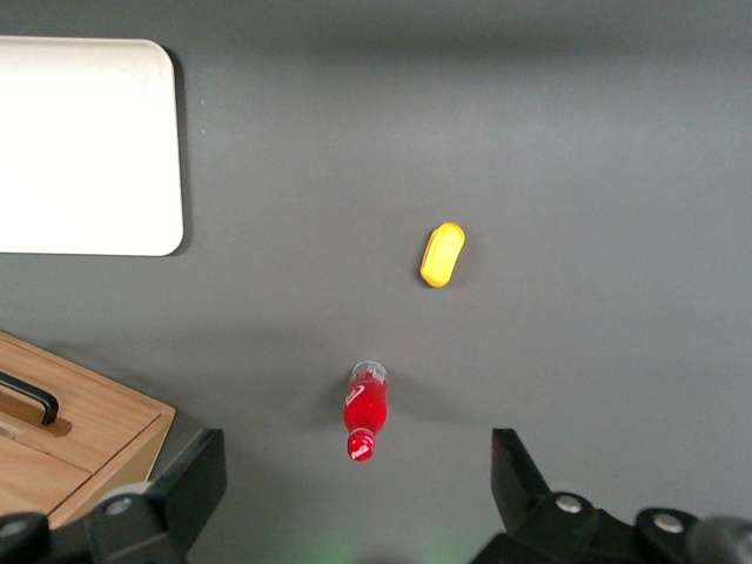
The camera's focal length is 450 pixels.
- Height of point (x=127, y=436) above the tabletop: 9.3 cm
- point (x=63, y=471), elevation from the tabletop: 17.5 cm
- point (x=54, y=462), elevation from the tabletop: 16.7 cm
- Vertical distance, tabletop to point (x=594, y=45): 0.0 cm
